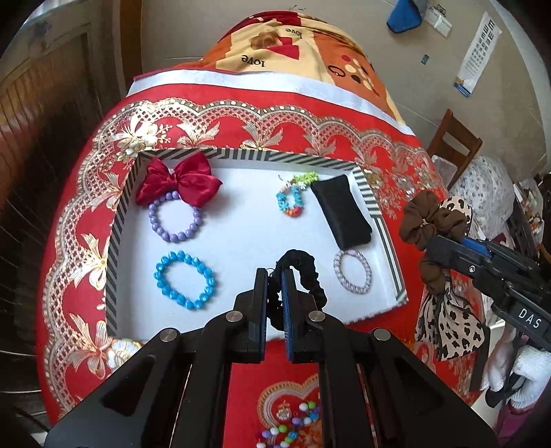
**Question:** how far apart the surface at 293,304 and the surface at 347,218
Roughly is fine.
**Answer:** 20 centimetres

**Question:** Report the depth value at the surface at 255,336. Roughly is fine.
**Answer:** 7 centimetres

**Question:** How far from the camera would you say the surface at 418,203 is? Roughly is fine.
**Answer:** 13 centimetres

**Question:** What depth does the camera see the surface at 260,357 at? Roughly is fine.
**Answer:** 7 centimetres

